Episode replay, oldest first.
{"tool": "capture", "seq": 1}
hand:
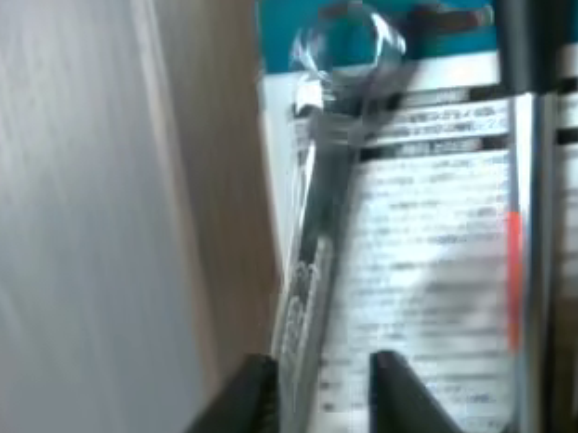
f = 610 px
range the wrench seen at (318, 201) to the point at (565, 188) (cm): 5.6
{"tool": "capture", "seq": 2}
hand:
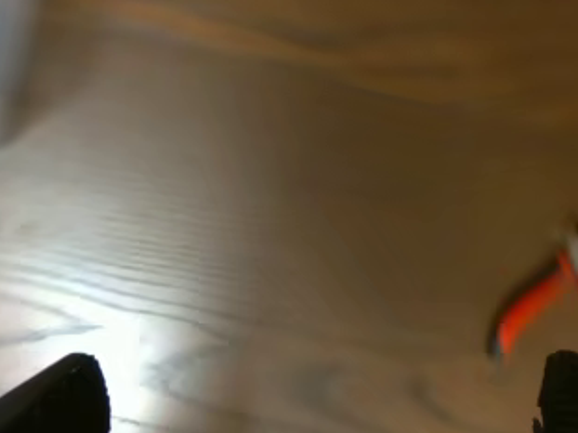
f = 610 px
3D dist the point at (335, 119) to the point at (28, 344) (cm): 23.7
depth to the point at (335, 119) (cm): 35.6
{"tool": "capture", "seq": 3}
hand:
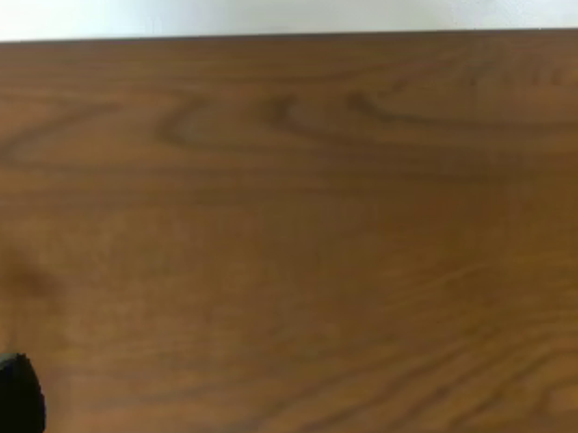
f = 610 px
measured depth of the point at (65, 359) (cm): 44.5
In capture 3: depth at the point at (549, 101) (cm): 55.7
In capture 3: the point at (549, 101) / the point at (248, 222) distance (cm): 30.9
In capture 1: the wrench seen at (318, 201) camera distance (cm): 13.8
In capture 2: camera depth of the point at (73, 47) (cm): 33.8
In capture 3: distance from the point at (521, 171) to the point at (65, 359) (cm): 40.3
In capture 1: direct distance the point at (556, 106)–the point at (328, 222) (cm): 5.6
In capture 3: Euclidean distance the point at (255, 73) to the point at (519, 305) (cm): 30.0
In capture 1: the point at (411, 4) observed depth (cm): 12.5
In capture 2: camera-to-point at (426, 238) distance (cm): 38.0
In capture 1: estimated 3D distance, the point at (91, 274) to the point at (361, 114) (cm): 9.6
